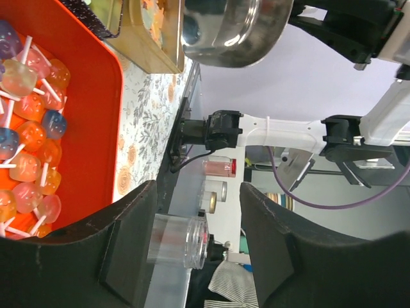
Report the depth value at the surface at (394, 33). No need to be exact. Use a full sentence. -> Seen from the camera, the surface at (394, 33) lies at a depth of 27cm.
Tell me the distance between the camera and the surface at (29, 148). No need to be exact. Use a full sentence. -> The estimated depth of the surface at (29, 148) from the camera is 18cm.
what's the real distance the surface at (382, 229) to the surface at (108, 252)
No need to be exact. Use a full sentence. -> The vector from the surface at (382, 229) to the surface at (108, 252) has a length of 337cm.
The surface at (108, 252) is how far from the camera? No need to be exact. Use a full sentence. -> The distance from the camera to the surface at (108, 252) is 7cm.
